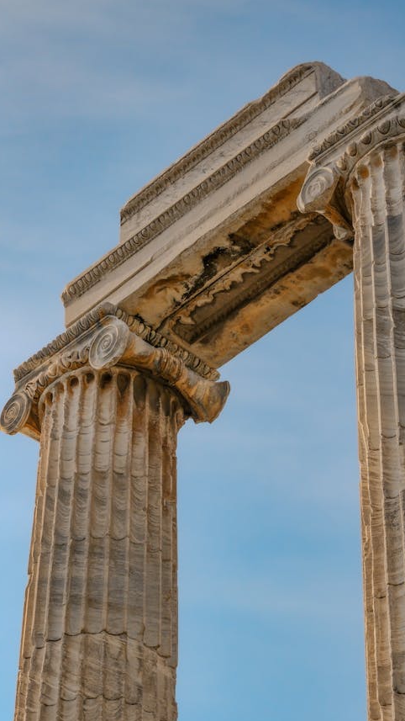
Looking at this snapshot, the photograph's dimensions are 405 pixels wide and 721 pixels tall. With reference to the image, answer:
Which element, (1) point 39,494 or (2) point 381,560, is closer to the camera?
(2) point 381,560

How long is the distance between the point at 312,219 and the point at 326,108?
157 centimetres

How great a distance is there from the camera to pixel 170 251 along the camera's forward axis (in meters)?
25.1

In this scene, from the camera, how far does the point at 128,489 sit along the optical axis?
79.2 ft

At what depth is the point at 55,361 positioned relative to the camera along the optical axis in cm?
2588

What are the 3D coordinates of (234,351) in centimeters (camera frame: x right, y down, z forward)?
(49, -14, 2616)

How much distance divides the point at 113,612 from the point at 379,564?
22.2ft

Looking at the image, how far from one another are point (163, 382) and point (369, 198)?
6118mm

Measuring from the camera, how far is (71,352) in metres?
25.7

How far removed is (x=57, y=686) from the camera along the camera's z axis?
73.1ft

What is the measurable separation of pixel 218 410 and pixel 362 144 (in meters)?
6.48

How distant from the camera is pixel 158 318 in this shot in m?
25.6

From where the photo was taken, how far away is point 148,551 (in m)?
23.7

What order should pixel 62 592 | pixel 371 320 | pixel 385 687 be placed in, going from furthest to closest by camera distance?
pixel 62 592
pixel 371 320
pixel 385 687

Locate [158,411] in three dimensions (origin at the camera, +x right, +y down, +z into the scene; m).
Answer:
(-0.66, 0.76, 25.28)

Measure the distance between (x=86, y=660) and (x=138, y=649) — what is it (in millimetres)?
731

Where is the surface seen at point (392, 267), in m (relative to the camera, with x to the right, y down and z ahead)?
(2.19, -1.06, 19.51)

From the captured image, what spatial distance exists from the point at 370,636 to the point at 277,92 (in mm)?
10575

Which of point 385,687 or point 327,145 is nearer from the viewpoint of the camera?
point 385,687

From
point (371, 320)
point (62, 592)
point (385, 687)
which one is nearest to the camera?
point (385, 687)

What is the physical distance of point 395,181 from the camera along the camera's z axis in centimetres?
2053

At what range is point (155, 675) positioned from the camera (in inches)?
893

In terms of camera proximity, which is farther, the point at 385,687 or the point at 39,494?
the point at 39,494
